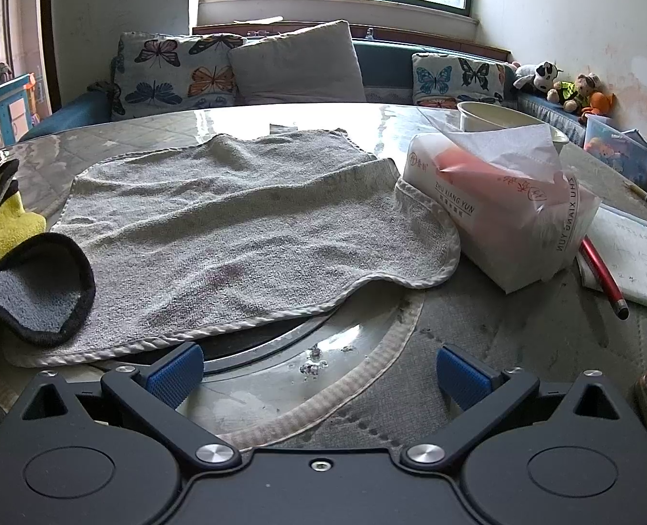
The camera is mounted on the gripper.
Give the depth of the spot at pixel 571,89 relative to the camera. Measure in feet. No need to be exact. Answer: 5
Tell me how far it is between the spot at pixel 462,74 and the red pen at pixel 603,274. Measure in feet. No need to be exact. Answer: 6
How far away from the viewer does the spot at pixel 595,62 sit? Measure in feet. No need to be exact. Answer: 4
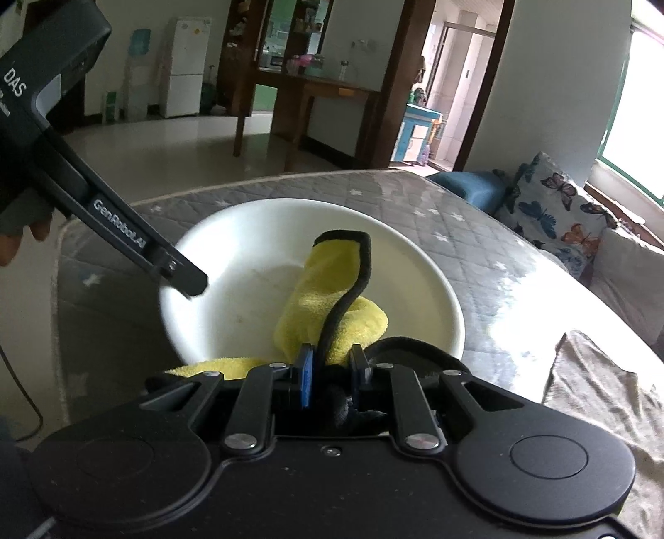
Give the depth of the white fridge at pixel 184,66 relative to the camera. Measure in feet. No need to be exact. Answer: 9
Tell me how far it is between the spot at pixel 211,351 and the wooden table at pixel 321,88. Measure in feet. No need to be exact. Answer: 7
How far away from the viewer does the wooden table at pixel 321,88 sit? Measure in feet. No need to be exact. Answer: 6
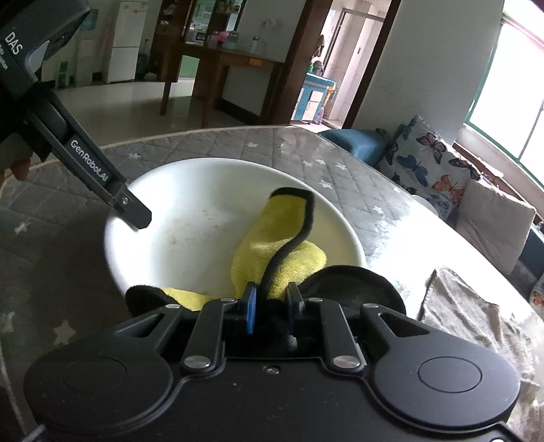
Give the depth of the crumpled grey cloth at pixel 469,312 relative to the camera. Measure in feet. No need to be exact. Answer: 1
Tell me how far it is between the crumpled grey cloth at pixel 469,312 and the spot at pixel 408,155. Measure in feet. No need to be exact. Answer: 5
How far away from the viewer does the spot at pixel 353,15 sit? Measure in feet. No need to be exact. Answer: 9
